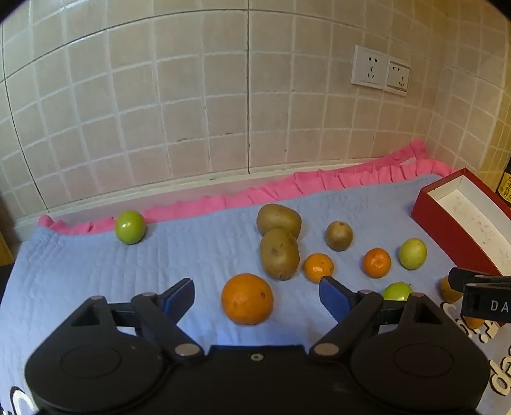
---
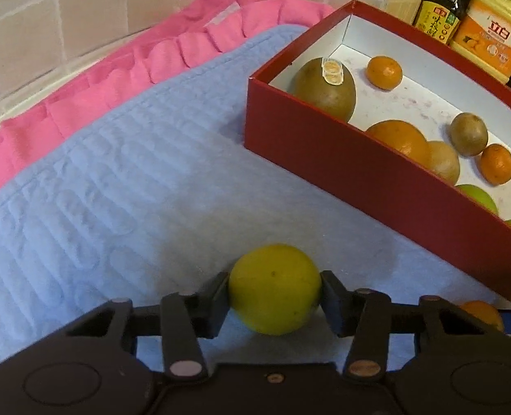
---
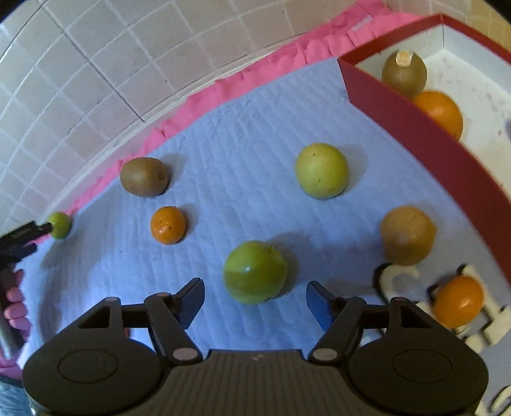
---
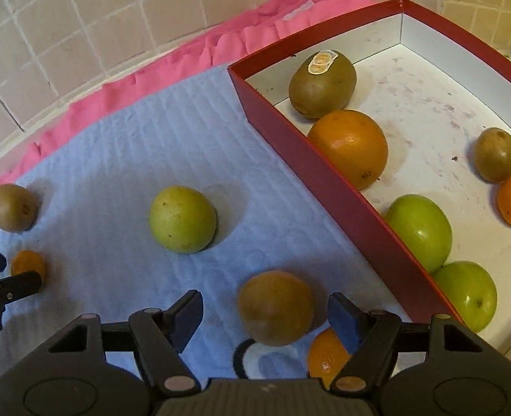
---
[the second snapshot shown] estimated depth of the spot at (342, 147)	7.0 in
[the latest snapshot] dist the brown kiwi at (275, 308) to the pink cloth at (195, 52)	12.8 in
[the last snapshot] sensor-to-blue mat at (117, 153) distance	10.7 in
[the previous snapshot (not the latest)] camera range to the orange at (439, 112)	5.6 in
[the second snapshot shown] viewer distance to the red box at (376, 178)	7.1 in
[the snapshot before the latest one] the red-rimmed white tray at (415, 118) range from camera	5.8 in
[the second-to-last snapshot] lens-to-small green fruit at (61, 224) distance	12.3 in
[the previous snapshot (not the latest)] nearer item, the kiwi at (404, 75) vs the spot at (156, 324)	The spot at (156, 324)
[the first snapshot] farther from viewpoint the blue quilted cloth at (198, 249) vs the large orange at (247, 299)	The blue quilted cloth
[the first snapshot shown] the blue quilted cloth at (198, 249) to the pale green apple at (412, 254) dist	12.5 in
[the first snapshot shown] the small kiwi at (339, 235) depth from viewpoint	12.9 in
